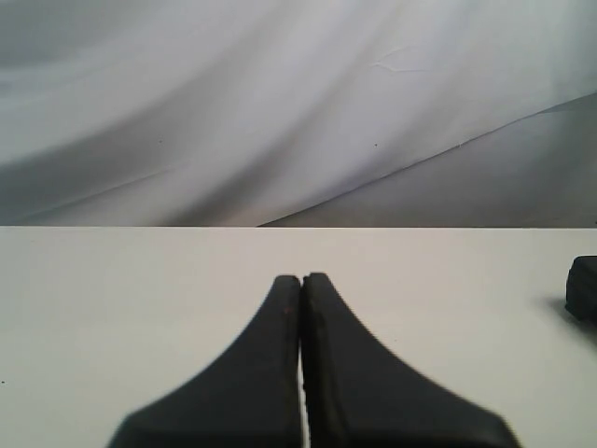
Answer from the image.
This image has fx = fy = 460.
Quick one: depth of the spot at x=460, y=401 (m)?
0.062
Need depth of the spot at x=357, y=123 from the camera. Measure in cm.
92.0
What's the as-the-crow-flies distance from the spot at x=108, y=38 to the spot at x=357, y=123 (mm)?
500
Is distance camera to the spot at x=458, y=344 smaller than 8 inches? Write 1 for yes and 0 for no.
0
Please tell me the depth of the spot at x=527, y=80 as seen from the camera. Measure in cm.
89.8
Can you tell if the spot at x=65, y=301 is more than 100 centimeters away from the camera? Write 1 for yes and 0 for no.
0
